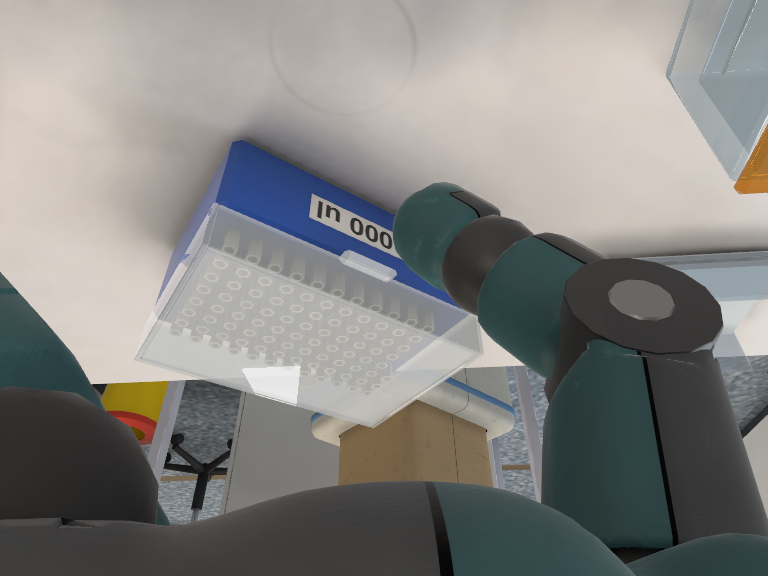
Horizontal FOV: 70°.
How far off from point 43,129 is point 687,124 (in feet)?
0.84

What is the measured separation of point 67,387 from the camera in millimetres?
60

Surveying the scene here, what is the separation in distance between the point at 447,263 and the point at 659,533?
0.09 metres

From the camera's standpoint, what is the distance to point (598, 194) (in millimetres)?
243

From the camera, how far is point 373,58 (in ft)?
0.64

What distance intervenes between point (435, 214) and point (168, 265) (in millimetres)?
160

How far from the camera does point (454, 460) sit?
80.6cm

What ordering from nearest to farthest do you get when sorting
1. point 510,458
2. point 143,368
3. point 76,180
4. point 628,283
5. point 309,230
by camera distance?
point 628,283
point 309,230
point 76,180
point 143,368
point 510,458

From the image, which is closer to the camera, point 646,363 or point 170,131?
point 646,363

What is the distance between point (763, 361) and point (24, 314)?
2.51 meters

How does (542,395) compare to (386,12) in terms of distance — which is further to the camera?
(542,395)

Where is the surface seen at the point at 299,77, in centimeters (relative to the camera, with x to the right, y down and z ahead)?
(-3.1, -7.7, 19.9)

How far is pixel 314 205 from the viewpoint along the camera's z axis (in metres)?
0.22

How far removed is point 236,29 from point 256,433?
74.09 inches

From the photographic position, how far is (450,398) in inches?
32.32

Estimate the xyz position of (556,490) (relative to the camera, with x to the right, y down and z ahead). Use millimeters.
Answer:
(29, 34, 92)

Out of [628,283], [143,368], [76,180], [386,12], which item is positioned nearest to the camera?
[628,283]

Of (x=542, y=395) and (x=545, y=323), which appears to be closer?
(x=545, y=323)

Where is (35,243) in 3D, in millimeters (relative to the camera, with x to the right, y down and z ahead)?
(-171, -22, 266)

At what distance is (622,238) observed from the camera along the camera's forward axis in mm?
265

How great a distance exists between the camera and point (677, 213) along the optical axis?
252 mm

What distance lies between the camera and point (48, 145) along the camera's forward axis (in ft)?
0.73

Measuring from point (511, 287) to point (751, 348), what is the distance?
0.964ft
